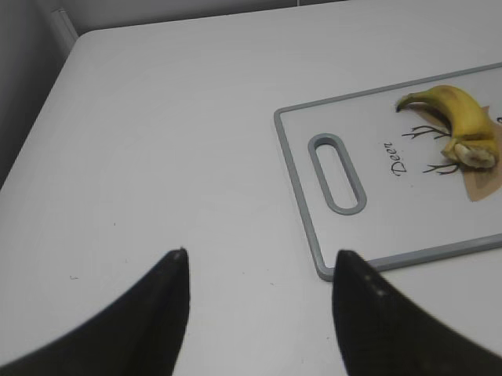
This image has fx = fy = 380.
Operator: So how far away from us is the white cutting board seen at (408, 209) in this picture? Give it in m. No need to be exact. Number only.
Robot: 0.38
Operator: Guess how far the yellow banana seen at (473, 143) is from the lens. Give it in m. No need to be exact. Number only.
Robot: 0.39
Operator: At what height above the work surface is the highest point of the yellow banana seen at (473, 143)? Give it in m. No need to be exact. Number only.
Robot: 0.04
